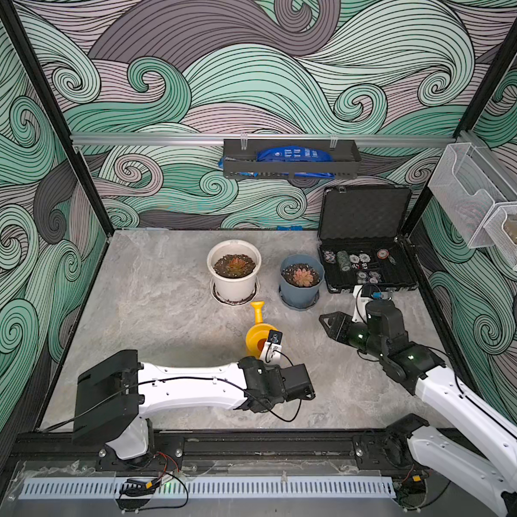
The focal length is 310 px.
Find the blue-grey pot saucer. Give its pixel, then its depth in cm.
(316, 300), 102.4 cm
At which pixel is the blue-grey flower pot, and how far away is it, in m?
(297, 297), 0.982 m
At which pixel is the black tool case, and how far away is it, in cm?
(359, 246), 113.8 cm
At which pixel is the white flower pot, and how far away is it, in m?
(234, 266), 0.980 m
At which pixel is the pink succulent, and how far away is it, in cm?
(299, 274), 96.5 cm
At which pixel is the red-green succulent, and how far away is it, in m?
(235, 266), 0.980 m
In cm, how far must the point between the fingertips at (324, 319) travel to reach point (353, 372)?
20.0
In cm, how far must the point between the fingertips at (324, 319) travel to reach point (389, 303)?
21.1
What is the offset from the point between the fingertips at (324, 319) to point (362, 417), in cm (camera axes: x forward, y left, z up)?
-1.3, -9.3, -24.9
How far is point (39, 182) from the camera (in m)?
0.86
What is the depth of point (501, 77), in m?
0.82
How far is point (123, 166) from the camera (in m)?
1.06
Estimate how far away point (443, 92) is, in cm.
88.3
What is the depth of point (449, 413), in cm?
50.9
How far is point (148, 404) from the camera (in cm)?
42.5
